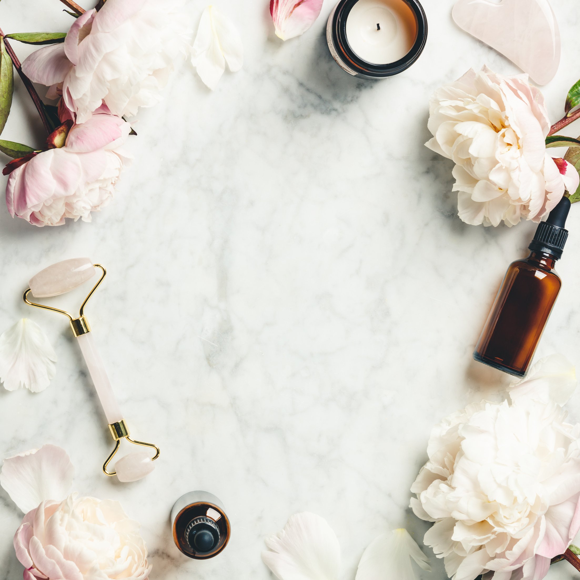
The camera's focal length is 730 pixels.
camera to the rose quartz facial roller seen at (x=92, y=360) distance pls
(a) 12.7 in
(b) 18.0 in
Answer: b
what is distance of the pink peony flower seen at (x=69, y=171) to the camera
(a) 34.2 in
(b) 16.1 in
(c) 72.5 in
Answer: b
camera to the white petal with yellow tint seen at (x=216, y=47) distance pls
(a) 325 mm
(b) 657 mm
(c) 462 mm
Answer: c
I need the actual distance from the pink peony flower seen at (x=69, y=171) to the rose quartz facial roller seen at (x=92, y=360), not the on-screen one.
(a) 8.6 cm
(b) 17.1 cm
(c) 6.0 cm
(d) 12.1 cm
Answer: d
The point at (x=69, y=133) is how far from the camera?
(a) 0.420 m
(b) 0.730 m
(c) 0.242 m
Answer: a
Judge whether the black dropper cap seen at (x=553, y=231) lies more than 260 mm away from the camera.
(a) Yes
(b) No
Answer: a
